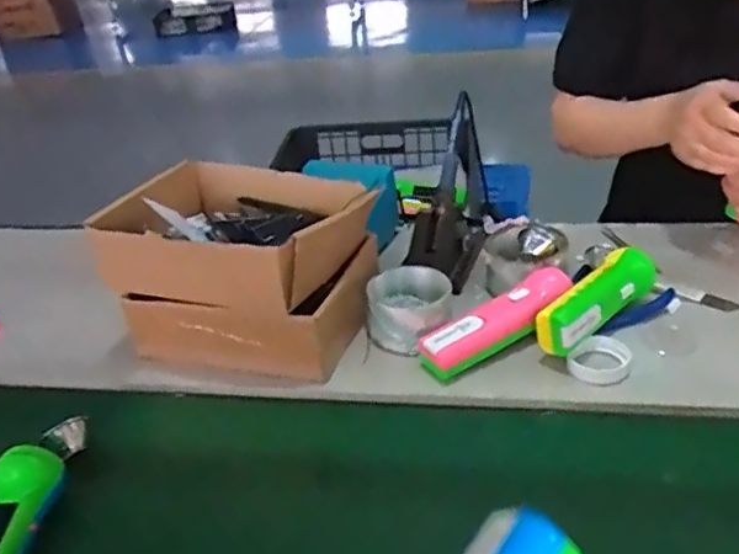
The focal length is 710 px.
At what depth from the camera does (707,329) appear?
673mm

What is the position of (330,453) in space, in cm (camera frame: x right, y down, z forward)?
(-3.8, 17.3, 69.2)

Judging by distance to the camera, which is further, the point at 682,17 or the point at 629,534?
the point at 682,17

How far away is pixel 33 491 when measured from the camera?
525mm

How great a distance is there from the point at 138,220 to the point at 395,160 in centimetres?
97.7

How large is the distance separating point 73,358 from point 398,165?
100.9cm

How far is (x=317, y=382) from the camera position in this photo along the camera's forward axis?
65.5 centimetres

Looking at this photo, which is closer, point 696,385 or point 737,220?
point 696,385

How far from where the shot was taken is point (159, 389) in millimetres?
677

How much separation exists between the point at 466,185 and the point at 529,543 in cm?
127.2

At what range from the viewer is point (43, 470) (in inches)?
21.06

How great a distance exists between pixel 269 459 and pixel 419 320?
0.645 feet

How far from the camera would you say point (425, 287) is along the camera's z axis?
723mm

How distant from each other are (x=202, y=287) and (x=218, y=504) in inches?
8.18

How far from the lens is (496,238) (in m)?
0.765

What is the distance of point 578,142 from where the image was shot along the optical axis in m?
0.897

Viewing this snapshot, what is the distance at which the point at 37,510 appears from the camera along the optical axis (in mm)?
521

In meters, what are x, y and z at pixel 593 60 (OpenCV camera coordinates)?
(0.317, -0.307, 1.002)

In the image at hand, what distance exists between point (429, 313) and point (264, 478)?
0.735 ft

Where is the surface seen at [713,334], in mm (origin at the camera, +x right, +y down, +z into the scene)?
(326, 54, 668)

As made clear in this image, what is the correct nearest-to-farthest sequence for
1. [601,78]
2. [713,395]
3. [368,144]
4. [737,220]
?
1. [713,395]
2. [737,220]
3. [601,78]
4. [368,144]

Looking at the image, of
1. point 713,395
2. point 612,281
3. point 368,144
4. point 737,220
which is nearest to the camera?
point 713,395
